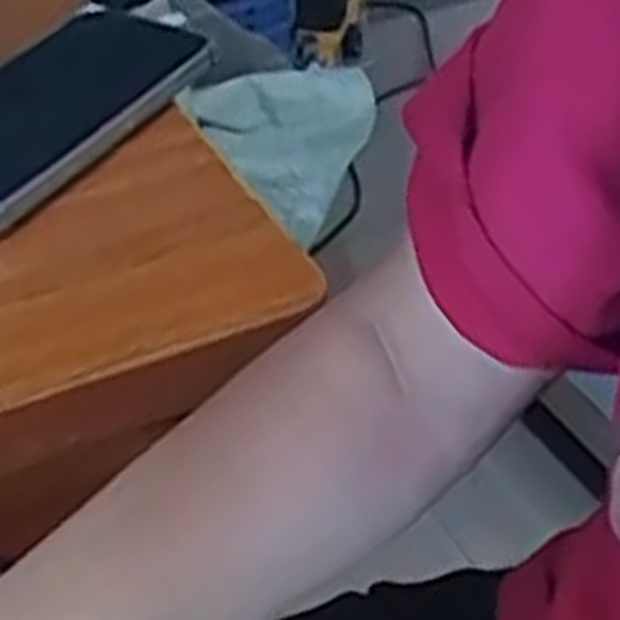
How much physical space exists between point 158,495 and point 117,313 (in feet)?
0.47

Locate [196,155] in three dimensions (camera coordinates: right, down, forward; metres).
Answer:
(-0.050, -0.066, 0.540)

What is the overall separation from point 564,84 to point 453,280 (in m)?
0.07

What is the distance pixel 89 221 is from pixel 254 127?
524 millimetres

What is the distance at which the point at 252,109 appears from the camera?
101.9 cm

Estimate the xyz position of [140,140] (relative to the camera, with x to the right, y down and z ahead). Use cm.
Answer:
(-7.4, -7.3, 54.4)

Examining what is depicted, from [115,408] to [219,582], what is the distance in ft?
0.44

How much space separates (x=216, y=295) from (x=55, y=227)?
0.08m

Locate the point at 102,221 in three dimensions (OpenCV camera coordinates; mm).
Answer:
(-85, -36, 507)

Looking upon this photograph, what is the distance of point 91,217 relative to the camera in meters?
0.51

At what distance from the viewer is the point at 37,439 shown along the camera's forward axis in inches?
17.19

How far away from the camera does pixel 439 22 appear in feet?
5.95

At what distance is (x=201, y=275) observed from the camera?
48.0 centimetres

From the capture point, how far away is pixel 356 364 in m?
0.36

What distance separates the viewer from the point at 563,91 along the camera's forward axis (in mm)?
274

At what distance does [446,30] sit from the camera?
1.83 m

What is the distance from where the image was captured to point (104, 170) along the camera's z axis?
0.53 m
